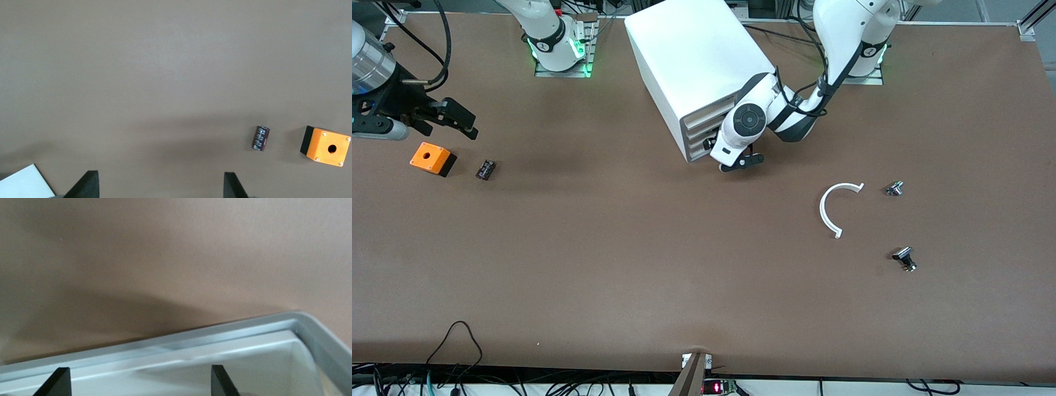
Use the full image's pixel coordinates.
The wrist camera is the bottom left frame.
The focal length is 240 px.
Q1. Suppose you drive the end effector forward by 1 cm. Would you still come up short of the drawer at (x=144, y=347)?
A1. Yep

